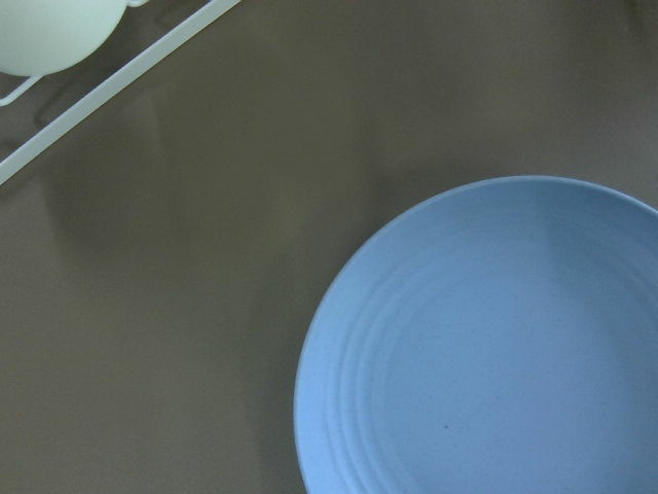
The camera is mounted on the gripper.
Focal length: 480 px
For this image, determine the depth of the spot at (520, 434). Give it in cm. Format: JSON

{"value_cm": 24.9}

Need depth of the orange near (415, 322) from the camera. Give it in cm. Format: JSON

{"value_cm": null}

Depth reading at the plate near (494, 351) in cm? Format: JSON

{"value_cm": 25.0}

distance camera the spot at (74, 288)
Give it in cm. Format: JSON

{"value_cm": 25.9}

